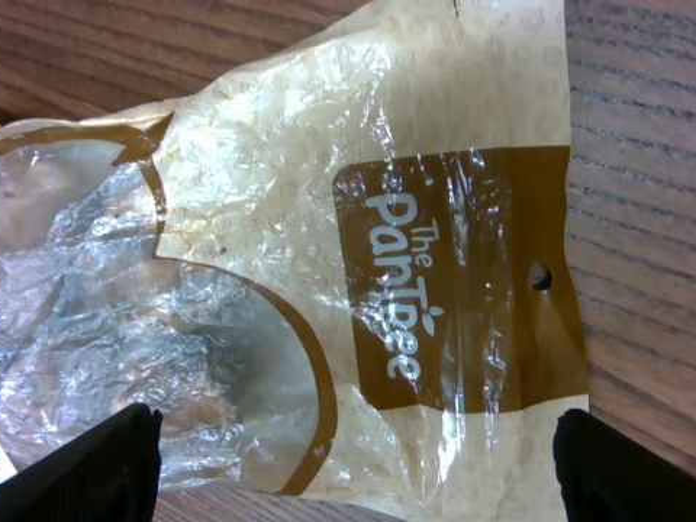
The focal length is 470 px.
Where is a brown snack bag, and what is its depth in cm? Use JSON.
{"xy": [341, 186], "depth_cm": 12.6}
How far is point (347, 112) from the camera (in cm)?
12.1
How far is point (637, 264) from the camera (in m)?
0.128
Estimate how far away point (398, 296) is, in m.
0.130
